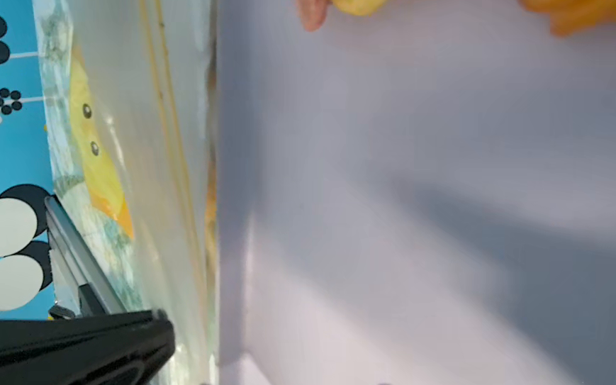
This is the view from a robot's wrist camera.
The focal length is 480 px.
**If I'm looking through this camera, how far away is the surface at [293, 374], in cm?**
18.6

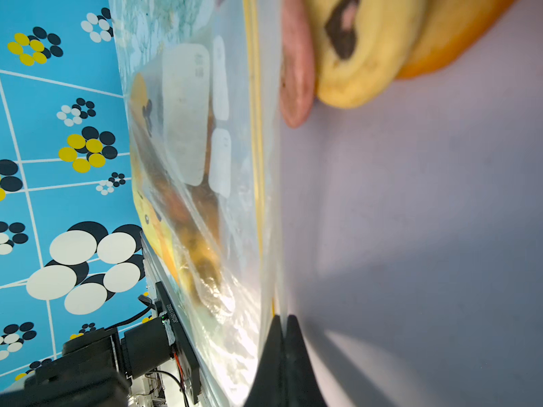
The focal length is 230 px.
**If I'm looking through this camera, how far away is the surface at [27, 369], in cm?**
53.2

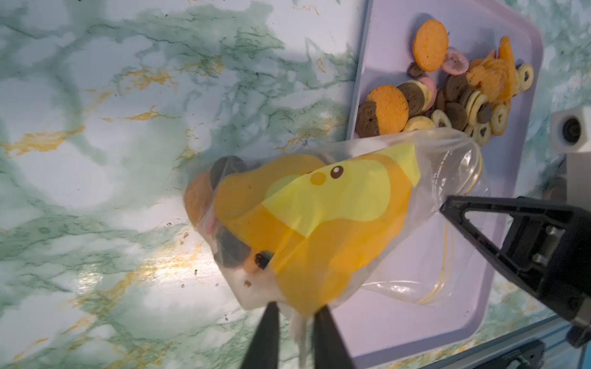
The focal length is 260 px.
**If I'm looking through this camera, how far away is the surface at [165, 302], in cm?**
20.2

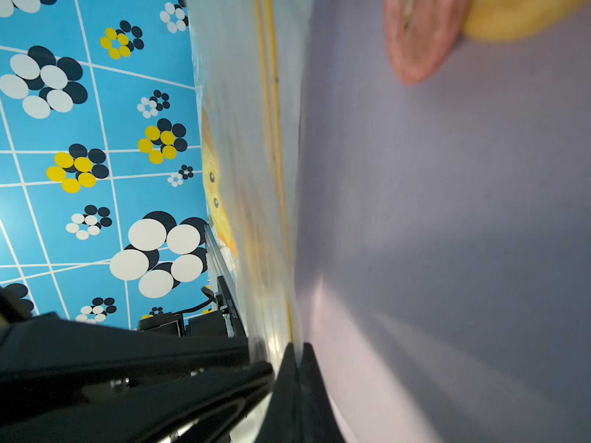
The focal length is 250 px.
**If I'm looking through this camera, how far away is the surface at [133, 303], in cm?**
61.9

